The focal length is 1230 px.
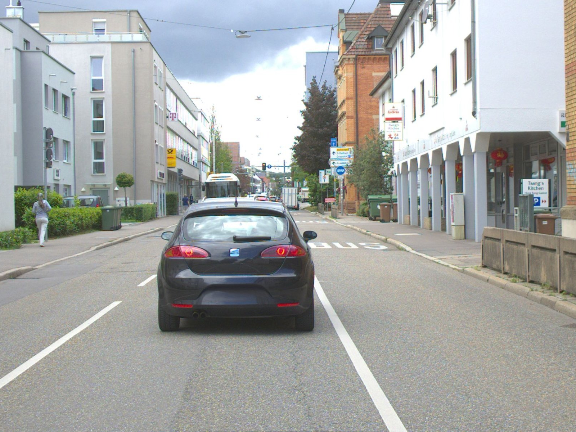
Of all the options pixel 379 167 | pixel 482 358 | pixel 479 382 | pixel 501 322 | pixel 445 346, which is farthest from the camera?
pixel 379 167

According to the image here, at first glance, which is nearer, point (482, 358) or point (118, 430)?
point (118, 430)

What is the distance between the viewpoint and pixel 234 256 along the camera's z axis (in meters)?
12.8

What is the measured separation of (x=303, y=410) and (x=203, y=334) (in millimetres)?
4995

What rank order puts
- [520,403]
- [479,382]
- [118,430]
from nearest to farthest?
[118,430], [520,403], [479,382]

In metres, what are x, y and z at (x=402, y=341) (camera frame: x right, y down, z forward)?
(1.20, 1.31, 12.98)

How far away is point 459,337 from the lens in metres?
13.4

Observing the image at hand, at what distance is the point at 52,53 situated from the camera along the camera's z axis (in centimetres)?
6665

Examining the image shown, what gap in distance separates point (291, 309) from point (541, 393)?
3.76 metres

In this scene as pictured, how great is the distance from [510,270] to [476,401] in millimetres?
13229

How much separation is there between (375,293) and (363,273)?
200 inches

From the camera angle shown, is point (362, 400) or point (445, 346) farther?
point (445, 346)

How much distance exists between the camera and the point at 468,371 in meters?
10.8

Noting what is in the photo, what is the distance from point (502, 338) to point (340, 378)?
356 cm

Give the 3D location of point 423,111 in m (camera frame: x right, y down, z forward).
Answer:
(5.84, -4.47, 53.26)

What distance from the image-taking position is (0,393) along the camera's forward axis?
969 centimetres

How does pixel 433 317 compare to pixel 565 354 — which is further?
pixel 433 317

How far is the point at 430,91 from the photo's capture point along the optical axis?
49.9 metres

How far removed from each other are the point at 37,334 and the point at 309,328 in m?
3.17

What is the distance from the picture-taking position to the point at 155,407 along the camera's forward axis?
8887 mm

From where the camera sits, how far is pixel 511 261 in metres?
22.0

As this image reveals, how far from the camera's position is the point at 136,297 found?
1884 cm

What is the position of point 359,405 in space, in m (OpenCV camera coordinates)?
(0.52, 1.36, 8.93)
